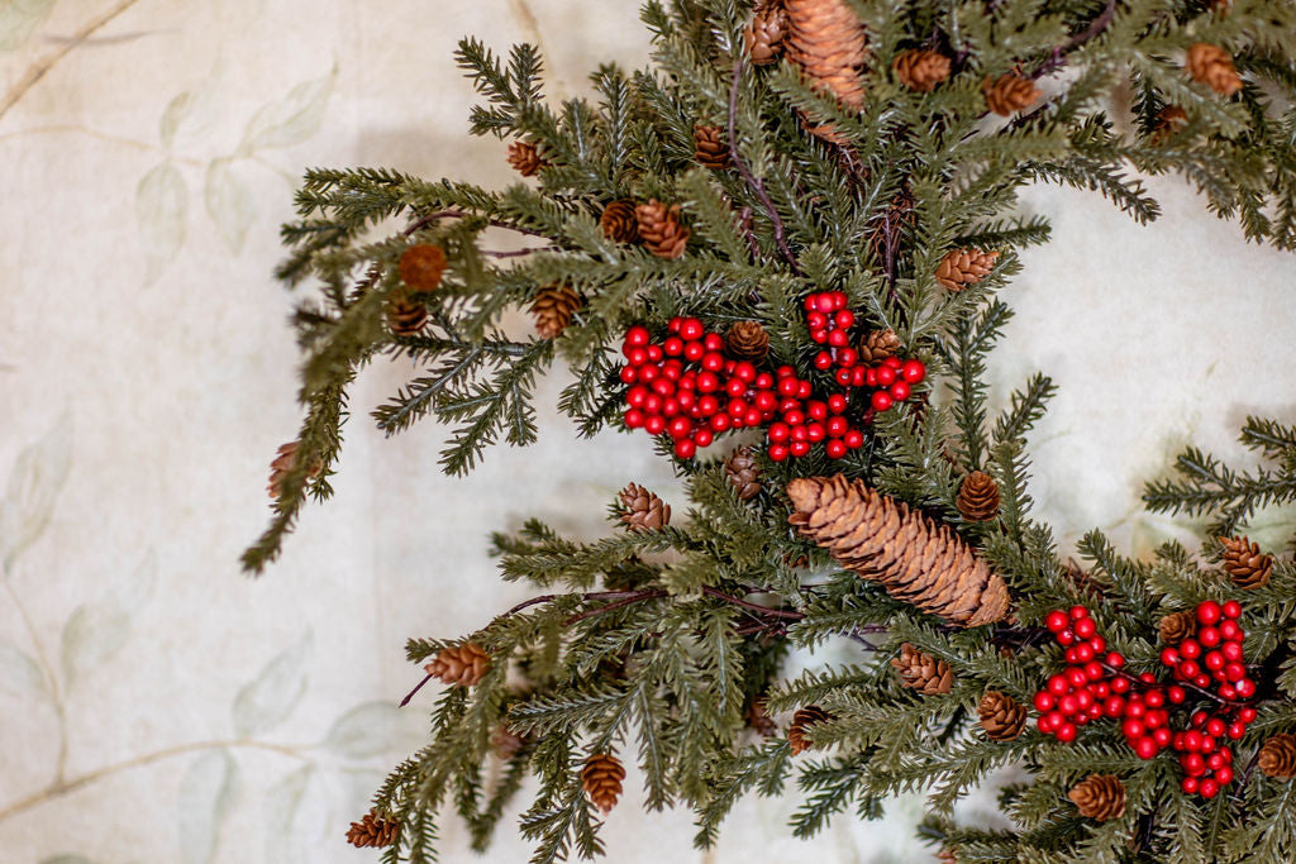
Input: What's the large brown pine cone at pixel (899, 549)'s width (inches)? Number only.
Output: 1.3
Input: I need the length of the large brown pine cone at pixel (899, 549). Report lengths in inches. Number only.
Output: 4.3
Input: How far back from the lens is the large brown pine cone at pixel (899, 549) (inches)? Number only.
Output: 18.3
